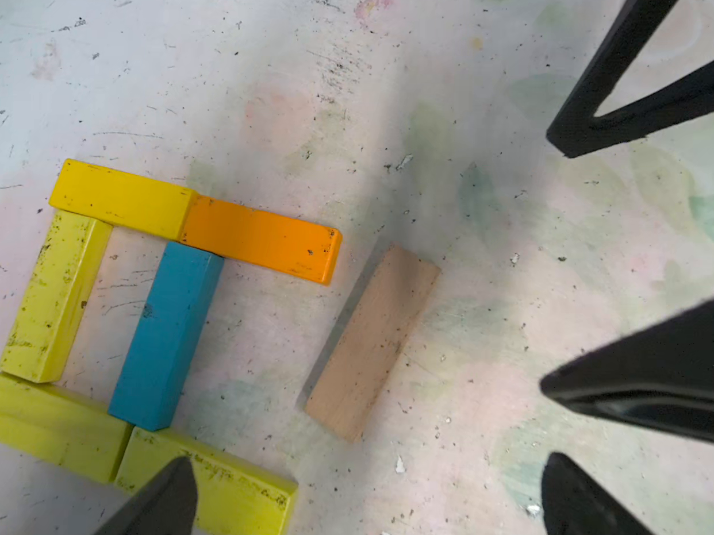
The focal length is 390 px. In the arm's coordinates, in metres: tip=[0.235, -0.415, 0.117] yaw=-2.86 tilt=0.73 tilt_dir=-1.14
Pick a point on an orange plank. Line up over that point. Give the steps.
Orange plank: at (275, 241)
Spot straight below the gripper: (396, 402)
Offset right in the image ≈ -0.062 m
Offset up in the image ≈ 0.076 m
Image right, in the arm's axes = (cos(yaw), sin(yaw)) = (cos(-2.86), sin(-2.86)) = (-0.961, -0.278)
Image up, in the arm's axes = (-sin(yaw), cos(yaw)) = (0.278, -0.961)
Move = offset right * image right + offset up * image up = -0.062 * (-0.961, -0.278) + 0.076 * (0.278, -0.961) = (0.081, -0.056) m
Goal = tip + move = (0.235, -0.415) + (0.081, -0.056) = (0.316, -0.471) m
Length of the move = sqrt(0.081^2 + (-0.056)^2) = 0.098 m
Lined up before moving (within 0.02 m)? 0.098 >= 0.02, so no
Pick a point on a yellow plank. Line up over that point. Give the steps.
Yellow plank: at (45, 421)
Spot straight below the gripper: (396, 402)
Offset right in the image ≈ -0.183 m
Offset up in the image ≈ -0.009 m
Image right, in the arm's axes = (cos(yaw), sin(yaw)) = (cos(-2.86), sin(-2.86)) = (-0.961, -0.278)
Image up, in the arm's axes = (-sin(yaw), cos(yaw)) = (0.278, -0.961)
Move = offset right * image right + offset up * image up = -0.183 * (-0.961, -0.278) + (-0.009) * (0.278, -0.961) = (0.173, 0.060) m
Goal = tip + move = (0.235, -0.415) + (0.173, 0.060) = (0.408, -0.355) m
Length of the move = sqrt(0.173^2 + 0.060^2) = 0.183 m
Lined up before moving (within 0.02 m)? 0.183 >= 0.02, so no
